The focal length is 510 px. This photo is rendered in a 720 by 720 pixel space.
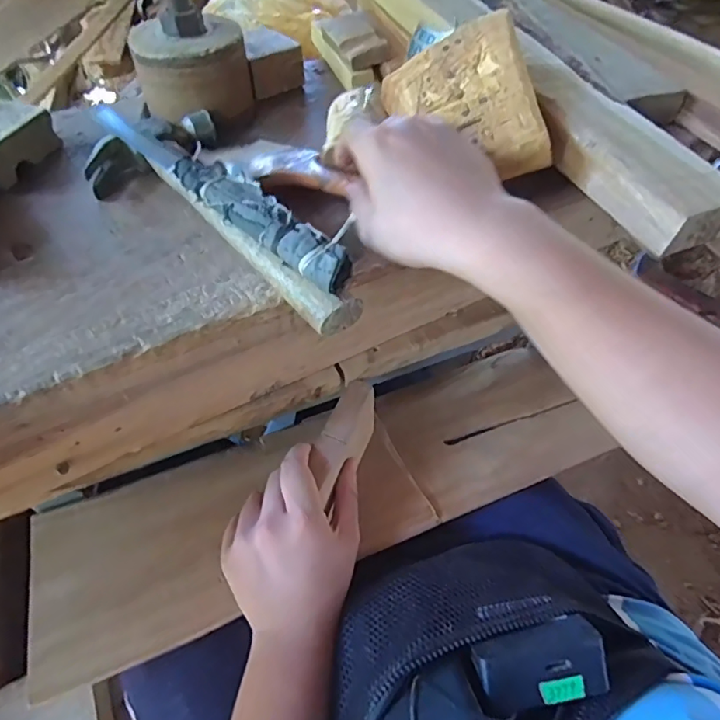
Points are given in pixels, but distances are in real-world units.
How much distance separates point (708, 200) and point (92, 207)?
456 mm

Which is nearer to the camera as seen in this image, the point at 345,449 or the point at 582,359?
the point at 582,359

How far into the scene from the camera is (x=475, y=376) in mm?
544

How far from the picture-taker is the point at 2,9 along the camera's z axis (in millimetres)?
1770

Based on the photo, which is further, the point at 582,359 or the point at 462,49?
the point at 462,49

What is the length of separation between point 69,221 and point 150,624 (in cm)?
31.0

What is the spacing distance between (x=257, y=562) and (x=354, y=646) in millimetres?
84

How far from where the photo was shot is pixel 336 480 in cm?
39.6

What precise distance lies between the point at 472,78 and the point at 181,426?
0.350 m

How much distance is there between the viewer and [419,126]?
31.3 cm

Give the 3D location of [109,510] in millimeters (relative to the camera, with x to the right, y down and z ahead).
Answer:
(-211, 127, 430)

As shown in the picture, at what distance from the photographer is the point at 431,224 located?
0.956ft

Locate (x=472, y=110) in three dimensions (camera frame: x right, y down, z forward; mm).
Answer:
(85, -188, 390)

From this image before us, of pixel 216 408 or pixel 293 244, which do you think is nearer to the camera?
pixel 293 244

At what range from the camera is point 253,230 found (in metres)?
0.343

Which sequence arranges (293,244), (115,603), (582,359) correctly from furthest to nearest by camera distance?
(115,603) → (293,244) → (582,359)

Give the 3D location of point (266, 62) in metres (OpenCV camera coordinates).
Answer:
(-0.094, -0.300, 0.523)

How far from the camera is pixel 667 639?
37.1 cm

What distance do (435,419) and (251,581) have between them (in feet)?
0.782

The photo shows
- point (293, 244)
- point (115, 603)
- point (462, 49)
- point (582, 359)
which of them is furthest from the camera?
point (462, 49)

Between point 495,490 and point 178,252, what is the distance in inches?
13.03

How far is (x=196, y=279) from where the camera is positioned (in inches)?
14.47

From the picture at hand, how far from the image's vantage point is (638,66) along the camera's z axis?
20.57 inches
